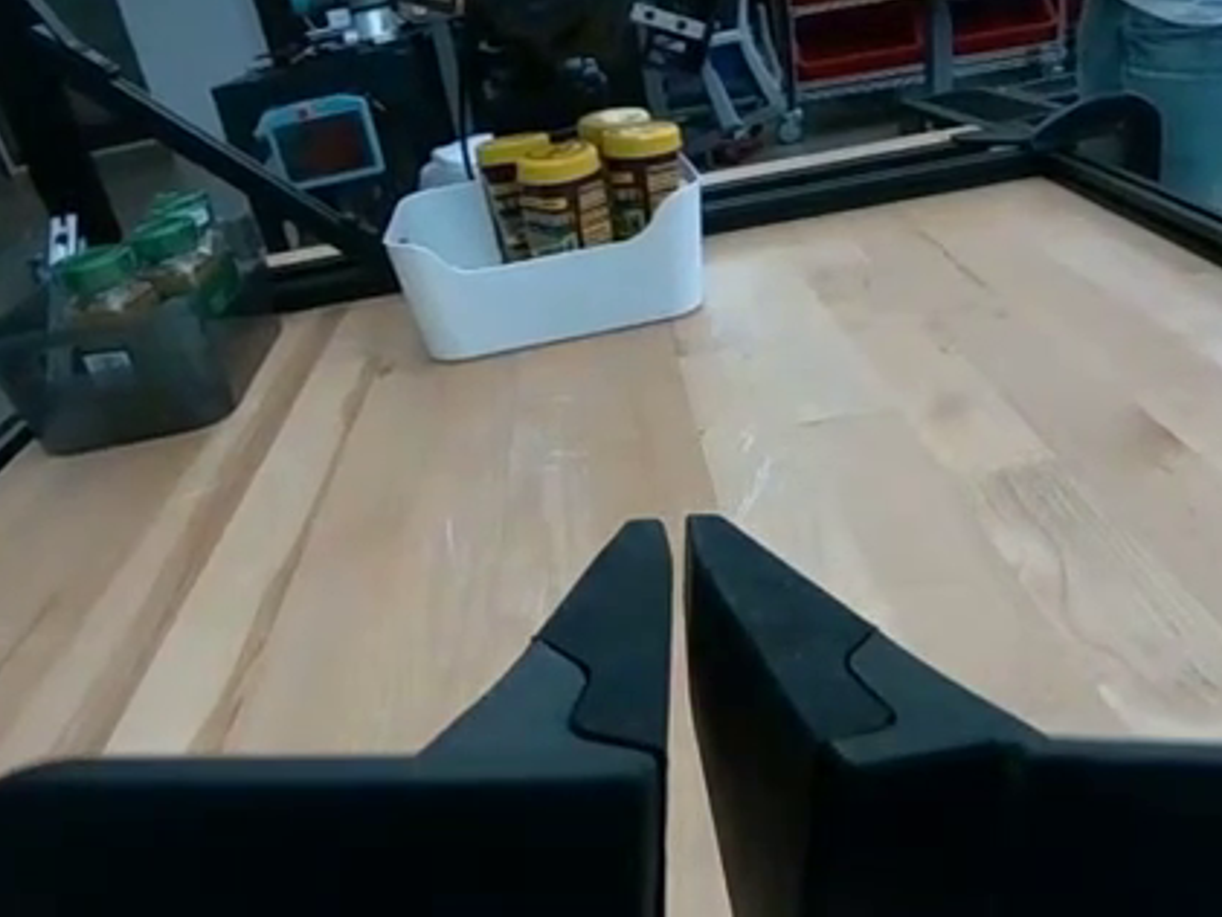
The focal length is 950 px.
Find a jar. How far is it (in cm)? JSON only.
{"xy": [561, 172], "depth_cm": 54.4}
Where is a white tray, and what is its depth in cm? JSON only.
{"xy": [491, 306], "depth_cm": 57.0}
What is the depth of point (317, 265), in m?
0.77
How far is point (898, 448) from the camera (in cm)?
41.1
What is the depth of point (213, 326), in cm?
58.1
